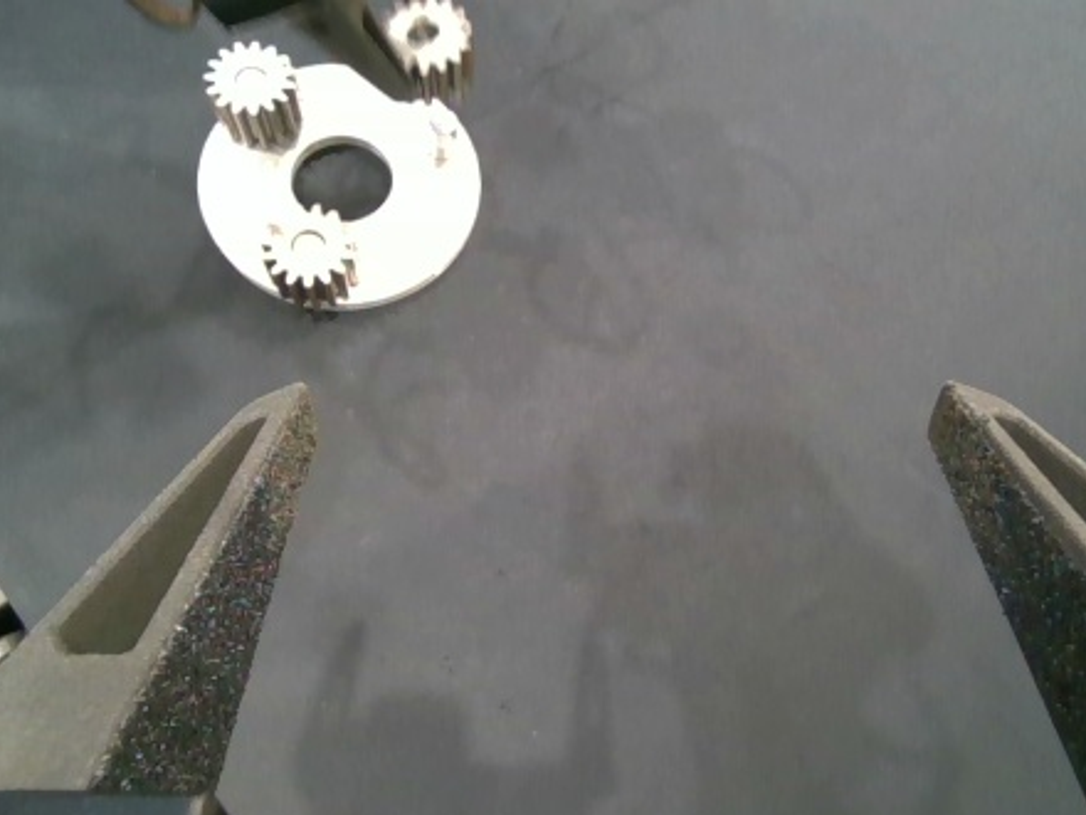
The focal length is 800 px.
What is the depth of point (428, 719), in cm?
34.5
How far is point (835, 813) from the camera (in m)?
0.354
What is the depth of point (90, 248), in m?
0.385
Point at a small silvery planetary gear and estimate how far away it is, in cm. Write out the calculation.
Pixel: (250, 75)
Opposite edges: (208, 95), (294, 95)
Apparent size = 294 - 208 = 86 px
Real size ~ 4.1 cm
Depth = focal length * real size / apparent size = 800 * 4.1 / 86 = 38.1 cm
